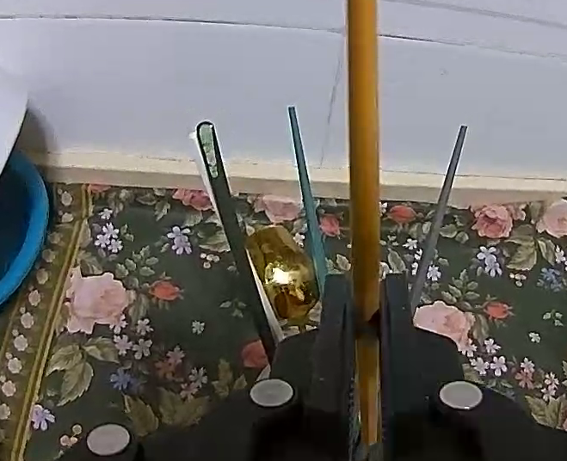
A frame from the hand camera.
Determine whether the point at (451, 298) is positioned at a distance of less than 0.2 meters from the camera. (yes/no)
no
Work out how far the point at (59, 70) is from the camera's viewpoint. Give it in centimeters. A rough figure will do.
approximately 37 centimeters
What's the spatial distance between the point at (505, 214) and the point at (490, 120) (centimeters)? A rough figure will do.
approximately 10 centimeters
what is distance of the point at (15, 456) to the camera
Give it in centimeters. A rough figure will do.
approximately 30 centimeters
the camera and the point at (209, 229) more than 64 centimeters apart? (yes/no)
no
